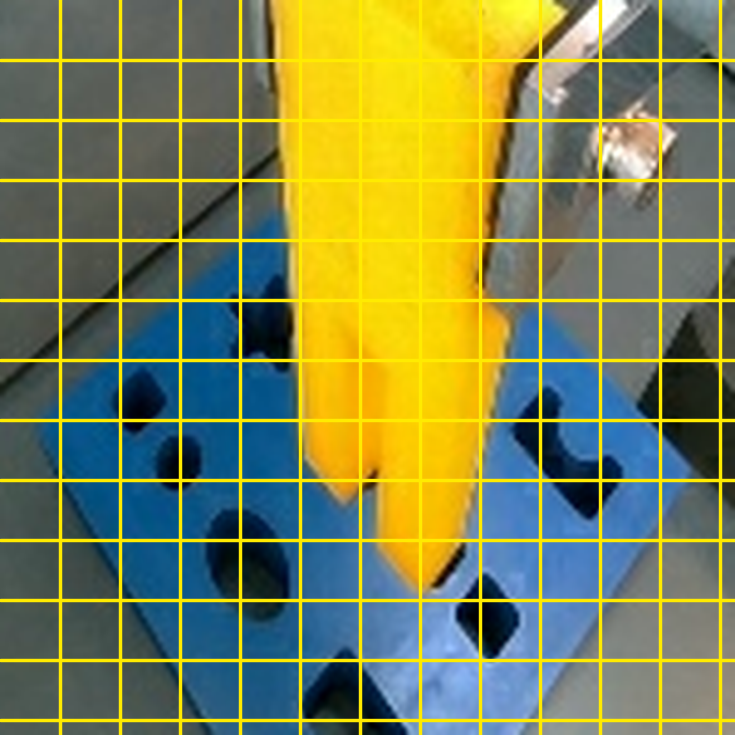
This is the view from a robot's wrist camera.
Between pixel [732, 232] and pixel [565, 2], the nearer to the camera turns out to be pixel [732, 232].
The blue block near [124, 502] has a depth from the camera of 35.3 centimetres.
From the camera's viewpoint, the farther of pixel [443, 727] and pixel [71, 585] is pixel [71, 585].
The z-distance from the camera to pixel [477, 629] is 39.0 centimetres.
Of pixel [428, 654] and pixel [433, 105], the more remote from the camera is pixel [428, 654].
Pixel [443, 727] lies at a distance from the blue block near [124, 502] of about 15.9 centimetres.
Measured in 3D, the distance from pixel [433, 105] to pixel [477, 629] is 30.0 centimetres.
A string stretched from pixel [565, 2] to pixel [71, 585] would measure 47.3 centimetres.
